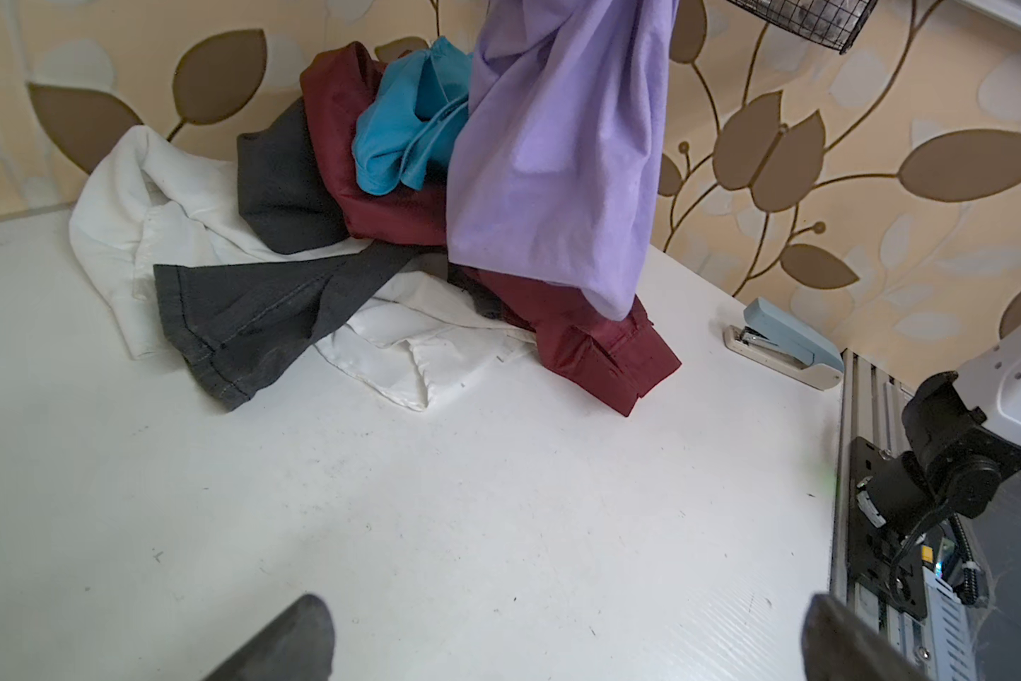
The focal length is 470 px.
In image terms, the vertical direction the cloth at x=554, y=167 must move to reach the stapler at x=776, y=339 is down.
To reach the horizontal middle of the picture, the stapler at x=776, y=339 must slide left.
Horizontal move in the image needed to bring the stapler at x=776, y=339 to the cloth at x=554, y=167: left.
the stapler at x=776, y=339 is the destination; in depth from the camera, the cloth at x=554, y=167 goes farther
